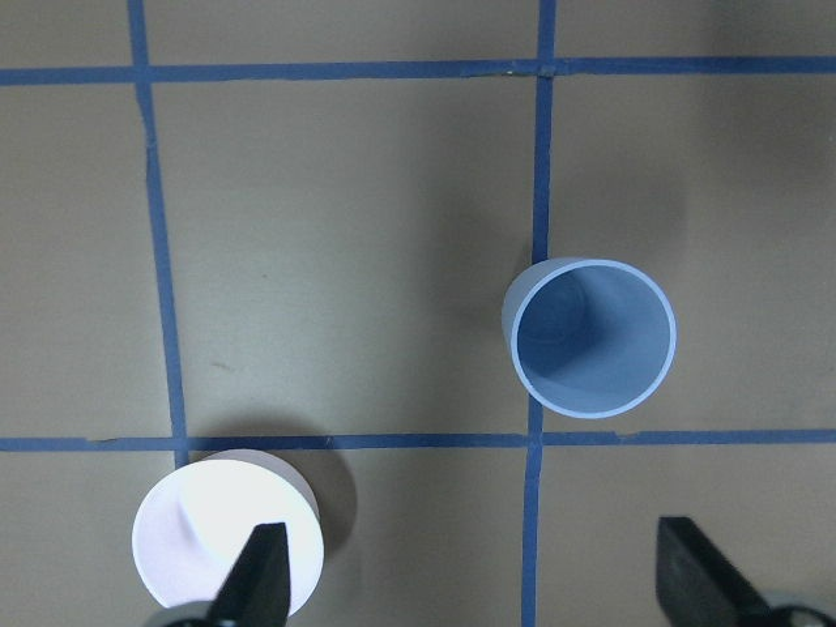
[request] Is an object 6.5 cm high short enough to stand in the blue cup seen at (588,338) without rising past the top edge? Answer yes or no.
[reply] yes
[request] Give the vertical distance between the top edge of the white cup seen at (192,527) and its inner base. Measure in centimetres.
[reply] 4.3 cm
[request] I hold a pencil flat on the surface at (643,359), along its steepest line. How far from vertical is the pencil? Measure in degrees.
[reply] 8 deg
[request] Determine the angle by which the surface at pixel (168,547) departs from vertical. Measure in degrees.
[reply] 15 deg
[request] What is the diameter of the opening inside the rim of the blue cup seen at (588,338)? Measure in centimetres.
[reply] 7.1 cm
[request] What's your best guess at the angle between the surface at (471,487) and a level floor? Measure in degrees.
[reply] 0 deg
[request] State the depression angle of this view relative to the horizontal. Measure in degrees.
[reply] 79 deg
